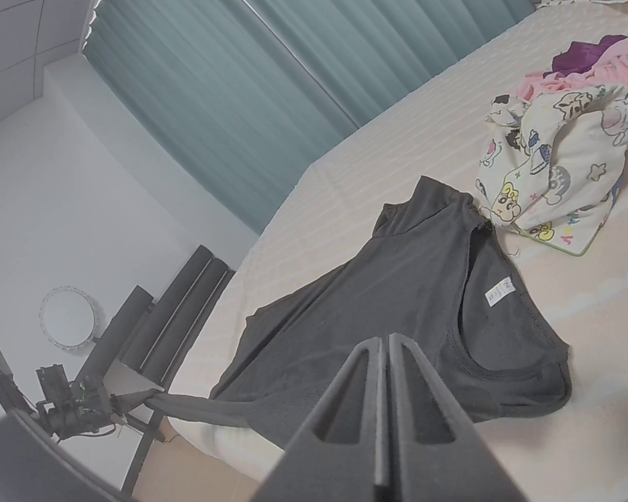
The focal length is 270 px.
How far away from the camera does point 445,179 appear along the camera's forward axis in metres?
0.433

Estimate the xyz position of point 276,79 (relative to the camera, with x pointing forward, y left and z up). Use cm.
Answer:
(157.1, 29.5, 110.7)

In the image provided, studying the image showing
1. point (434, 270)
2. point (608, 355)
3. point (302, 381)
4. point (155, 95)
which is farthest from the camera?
point (155, 95)

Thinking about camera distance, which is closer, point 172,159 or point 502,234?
point 502,234

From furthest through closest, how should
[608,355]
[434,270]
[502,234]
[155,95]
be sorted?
[155,95], [434,270], [502,234], [608,355]

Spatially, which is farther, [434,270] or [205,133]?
[205,133]

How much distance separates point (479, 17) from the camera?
2.962 feet

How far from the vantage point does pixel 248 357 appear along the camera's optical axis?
0.567 meters

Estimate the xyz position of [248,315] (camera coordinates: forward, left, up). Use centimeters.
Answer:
(74.7, 18.0, -17.5)

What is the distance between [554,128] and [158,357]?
250.4 centimetres

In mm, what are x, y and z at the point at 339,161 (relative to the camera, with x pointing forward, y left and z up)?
(1137, -106, 391)

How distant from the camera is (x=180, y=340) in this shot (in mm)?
2132

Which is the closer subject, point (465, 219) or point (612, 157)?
point (612, 157)

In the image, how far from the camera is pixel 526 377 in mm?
169

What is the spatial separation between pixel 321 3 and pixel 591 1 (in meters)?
1.353

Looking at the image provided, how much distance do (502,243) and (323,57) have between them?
1.616 metres

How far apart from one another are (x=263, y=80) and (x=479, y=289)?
1.868 m

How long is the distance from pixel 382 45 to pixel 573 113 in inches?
58.88

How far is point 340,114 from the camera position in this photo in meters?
1.619

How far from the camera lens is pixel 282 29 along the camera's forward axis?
1310 millimetres

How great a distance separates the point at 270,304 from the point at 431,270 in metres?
0.422

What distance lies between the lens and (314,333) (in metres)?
0.449

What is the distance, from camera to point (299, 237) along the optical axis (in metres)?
0.840
